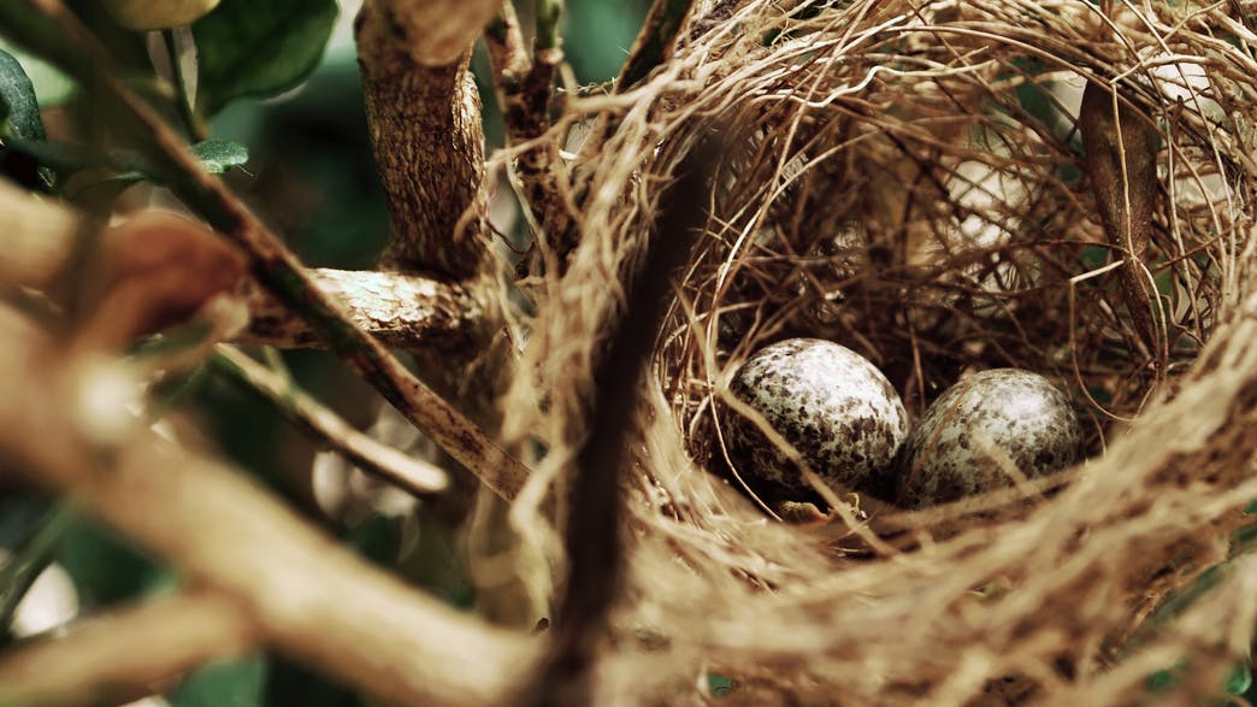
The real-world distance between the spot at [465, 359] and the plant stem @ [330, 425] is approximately 1.2 inches.
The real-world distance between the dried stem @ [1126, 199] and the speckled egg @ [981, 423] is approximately 1.2 inches.
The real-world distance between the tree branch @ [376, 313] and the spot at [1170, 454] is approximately 3.0 inches.
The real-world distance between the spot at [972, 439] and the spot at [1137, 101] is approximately 1.8 inches.
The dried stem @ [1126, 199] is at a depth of 5.8 inches.
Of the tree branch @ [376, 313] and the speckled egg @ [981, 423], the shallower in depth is the tree branch.
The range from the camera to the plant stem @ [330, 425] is 6.5 inches.
